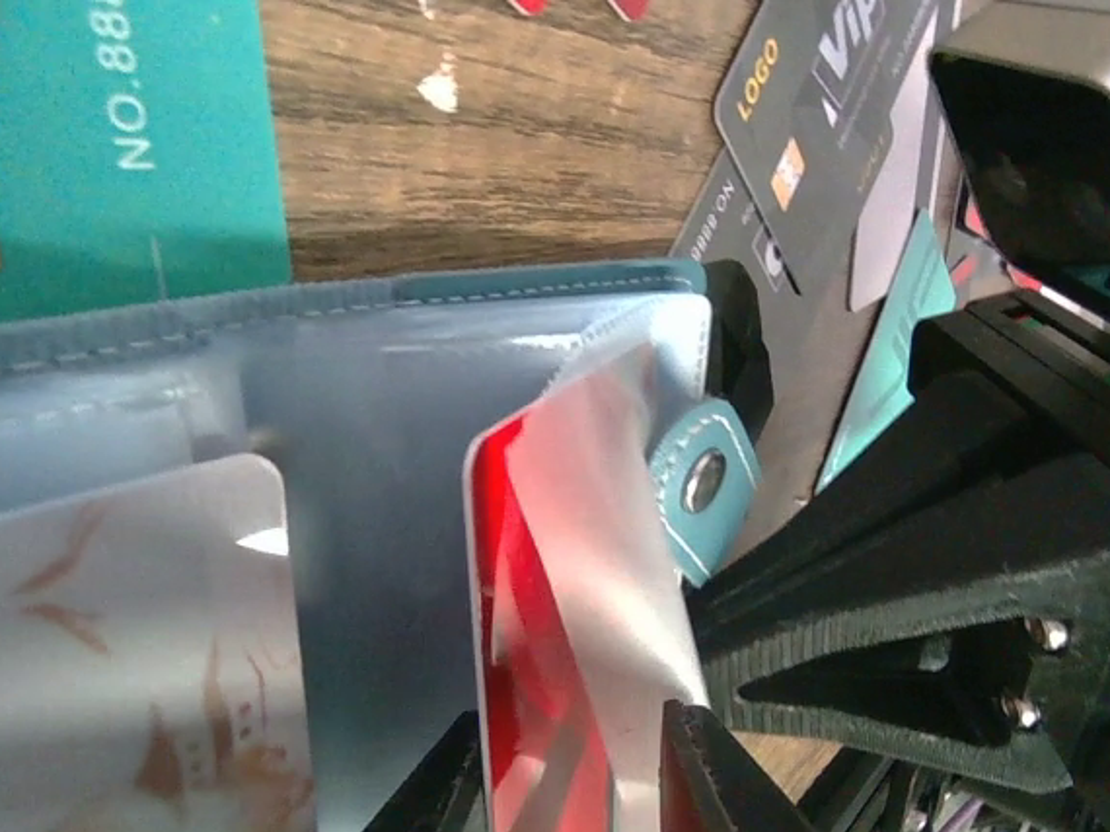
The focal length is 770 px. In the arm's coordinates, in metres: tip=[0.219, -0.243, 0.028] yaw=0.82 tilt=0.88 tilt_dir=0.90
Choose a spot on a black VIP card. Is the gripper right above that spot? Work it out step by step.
Black VIP card: pixel (811, 88)
Going straight down, the gripper lands at: (545, 728)
Offset right in the picture ≈ 0.092 m
Offset up in the picture ≈ 0.082 m
Picture right, in the arm's axes = (cos(yaw), sin(yaw)) = (cos(0.82), sin(0.82)) = (0.682, 0.731)
Picture up, in the arm's axes = (-sin(yaw), cos(yaw)) = (-0.731, 0.682)
Move = offset right × picture right + offset up × picture up = 0.092 × (0.682, 0.731) + 0.082 × (-0.731, 0.682) = (0.003, 0.123) m
Target = tip + move = (0.219, -0.243) + (0.003, 0.123) = (0.222, -0.120) m
Length of the move = √(0.003² + 0.123²) = 0.123 m
Lined up (within 0.02 m)? 0.123 ≥ 0.02, so no
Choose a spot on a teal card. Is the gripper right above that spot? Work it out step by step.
Teal card: pixel (117, 176)
Going straight down, the gripper lands at: (545, 728)
Offset right in the picture ≈ -0.032 m
Offset up in the picture ≈ 0.067 m
Picture right, in the arm's axes = (cos(yaw), sin(yaw)) = (cos(0.82), sin(0.82)) = (0.682, 0.731)
Picture up, in the arm's axes = (-sin(yaw), cos(yaw)) = (-0.731, 0.682)
Move = offset right × picture right + offset up × picture up = -0.032 × (0.682, 0.731) + 0.067 × (-0.731, 0.682) = (-0.071, 0.022) m
Target = tip + move = (0.219, -0.243) + (-0.071, 0.022) = (0.148, -0.221) m
Length of the move = √((-0.071)² + 0.022²) = 0.074 m
Lined up (within 0.02 m)? 0.074 ≥ 0.02, so no
